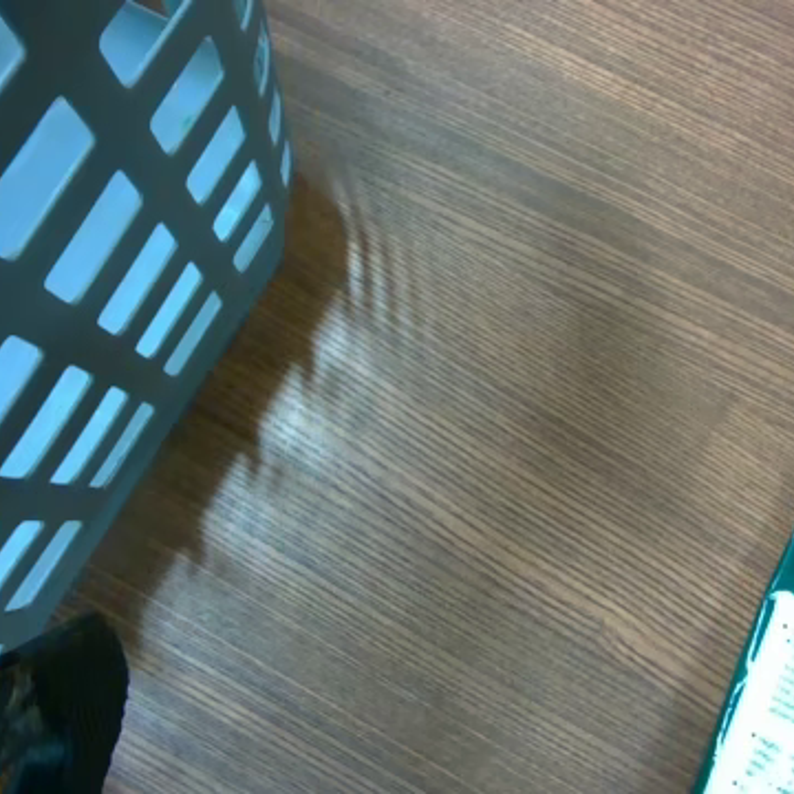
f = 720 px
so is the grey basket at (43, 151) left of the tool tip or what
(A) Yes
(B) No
A
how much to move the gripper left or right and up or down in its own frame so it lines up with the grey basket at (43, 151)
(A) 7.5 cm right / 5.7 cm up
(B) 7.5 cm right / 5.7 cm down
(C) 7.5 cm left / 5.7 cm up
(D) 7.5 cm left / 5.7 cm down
C
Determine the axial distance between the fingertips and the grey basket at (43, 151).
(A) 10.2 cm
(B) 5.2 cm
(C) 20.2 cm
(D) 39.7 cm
B
